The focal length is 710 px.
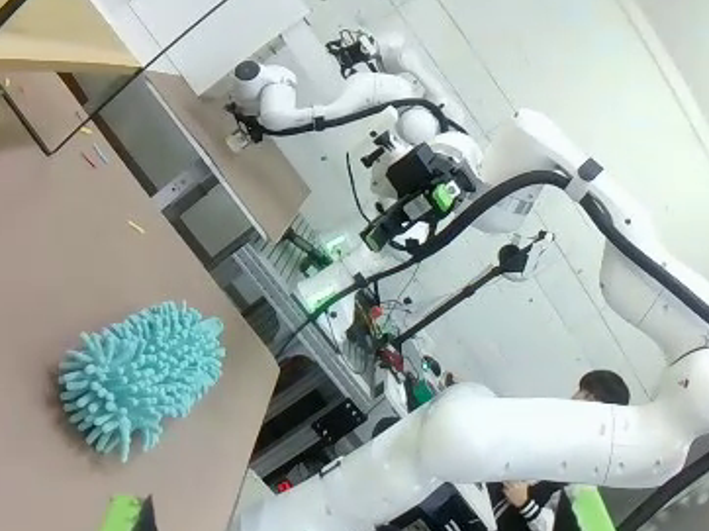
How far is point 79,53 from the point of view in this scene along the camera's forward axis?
24.45 inches

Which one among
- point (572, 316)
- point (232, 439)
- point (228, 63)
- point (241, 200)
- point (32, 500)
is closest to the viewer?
point (32, 500)

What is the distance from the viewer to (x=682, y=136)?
3047 mm

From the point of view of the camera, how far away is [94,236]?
2.615 ft

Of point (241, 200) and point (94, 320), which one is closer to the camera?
point (94, 320)

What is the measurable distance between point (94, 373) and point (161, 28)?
6.220ft

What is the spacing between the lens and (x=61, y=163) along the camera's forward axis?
2.724 feet

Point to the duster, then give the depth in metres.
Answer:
(140, 377), 0.598 metres

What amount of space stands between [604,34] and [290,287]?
197.1 centimetres

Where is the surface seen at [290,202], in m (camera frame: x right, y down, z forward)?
(-0.218, -0.217, 2.439)

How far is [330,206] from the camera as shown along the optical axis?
10.559 feet

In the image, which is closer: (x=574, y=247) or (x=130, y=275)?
(x=130, y=275)

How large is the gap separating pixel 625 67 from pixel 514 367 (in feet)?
4.988

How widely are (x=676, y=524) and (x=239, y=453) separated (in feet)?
7.451

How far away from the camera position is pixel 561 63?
3034 millimetres

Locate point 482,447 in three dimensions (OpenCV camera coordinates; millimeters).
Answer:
(159, 223, 848)

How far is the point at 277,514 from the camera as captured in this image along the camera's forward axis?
37.10 inches

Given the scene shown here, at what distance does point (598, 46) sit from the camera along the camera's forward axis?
2.997 m
